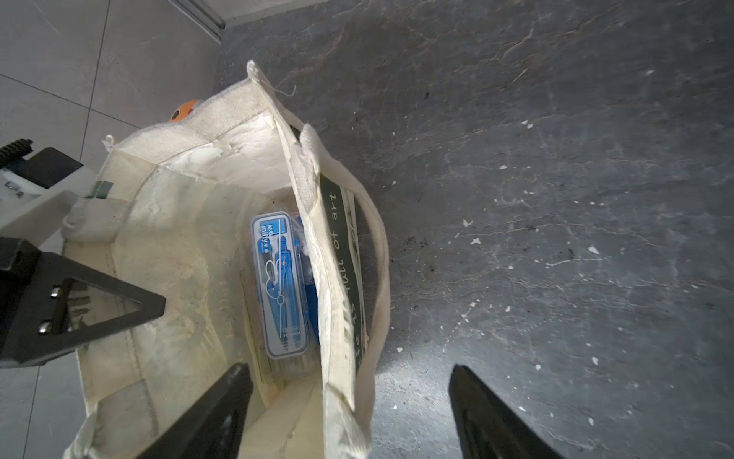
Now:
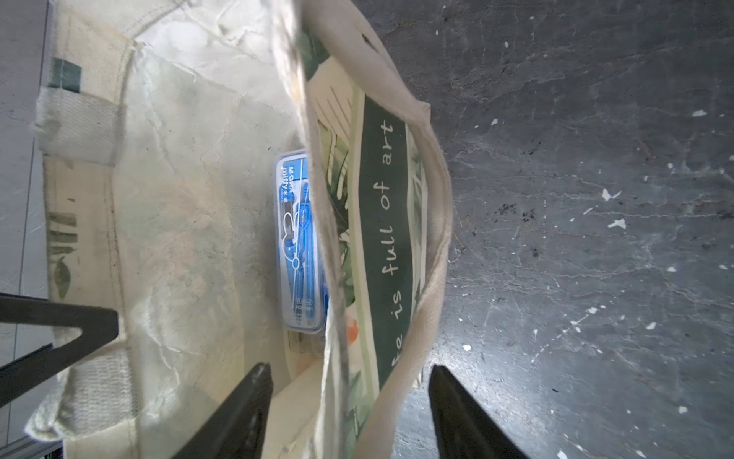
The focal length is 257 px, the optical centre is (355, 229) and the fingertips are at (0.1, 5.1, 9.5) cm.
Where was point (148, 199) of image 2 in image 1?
[141, 261]
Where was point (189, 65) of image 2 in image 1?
[195, 170]
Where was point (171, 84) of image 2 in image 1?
[174, 185]
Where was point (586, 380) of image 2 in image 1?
[478, 358]
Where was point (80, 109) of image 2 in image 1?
[103, 209]
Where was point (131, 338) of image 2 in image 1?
[144, 371]
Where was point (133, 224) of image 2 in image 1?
[133, 280]
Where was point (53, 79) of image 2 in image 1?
[91, 193]
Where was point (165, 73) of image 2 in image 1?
[172, 180]
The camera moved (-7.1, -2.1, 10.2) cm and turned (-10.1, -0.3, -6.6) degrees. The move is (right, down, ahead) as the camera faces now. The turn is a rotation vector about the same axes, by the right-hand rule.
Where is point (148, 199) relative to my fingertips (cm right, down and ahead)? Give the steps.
Same point in image 1: (141, 261)
Lens distortion: small
Without the rotation = (141, 261) rotated by (10.1, 0.3, 6.6) degrees = (143, 191)
Shift in y = 191 - 199 = -8 px, too small to triangulate
Depth ≈ 18.4 cm
Right of the camera = (x - centre x) × depth / focal length = (148 - 355) × 18.4 / 257 = -14.8 cm
Down from the camera = (y - centre y) × depth / focal length = (199 - 229) × 18.4 / 257 = -2.1 cm
From the fingertips = (right, down, depth) - fingertips = (-14.8, -2.1, 18.4) - (0.1, 5.1, 9.5) = (-14.9, -7.2, 8.9) cm
Between the fingers? no
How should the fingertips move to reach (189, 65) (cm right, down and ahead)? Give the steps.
Same point in image 1: (195, 170)
Lens distortion: small, but non-square pixels can throw off triangulation
Depth ≈ 16.8 cm
Right of the camera ≈ -10.9 cm
Down from the camera ≈ -10.0 cm
From the fingertips = (right, down, depth) - fingertips = (-10.9, -10.0, 16.8) - (0.1, 5.1, 9.5) = (-11.0, -15.1, 7.3) cm
Between the fingers? no
